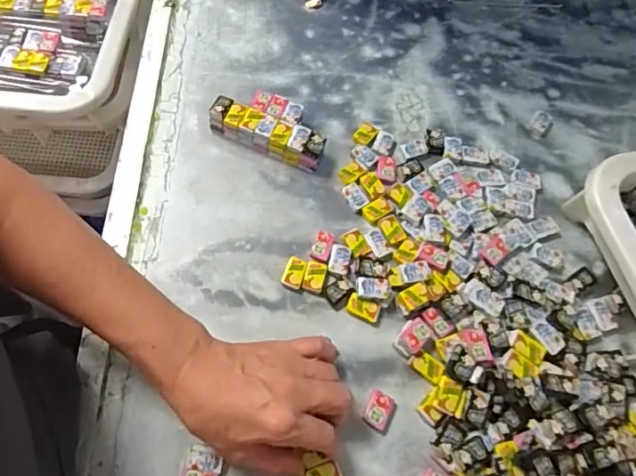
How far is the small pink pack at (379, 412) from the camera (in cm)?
39.8
